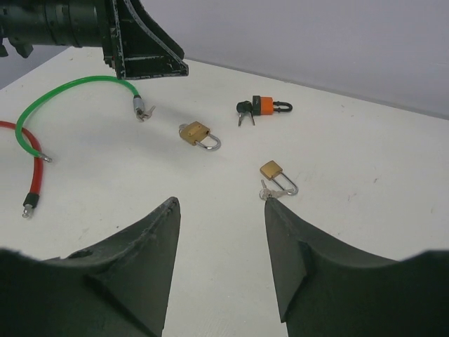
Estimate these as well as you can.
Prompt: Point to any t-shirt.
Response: I'd need a view that shows the t-shirt, and this one doesn't.

